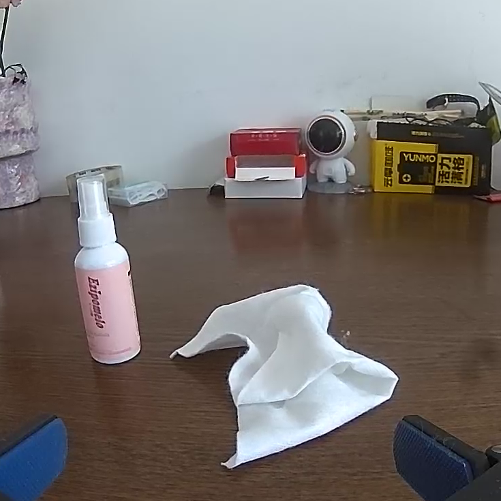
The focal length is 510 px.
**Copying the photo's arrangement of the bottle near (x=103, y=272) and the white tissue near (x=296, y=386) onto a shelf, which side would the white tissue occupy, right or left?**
Right

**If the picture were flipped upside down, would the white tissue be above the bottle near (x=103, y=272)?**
Yes

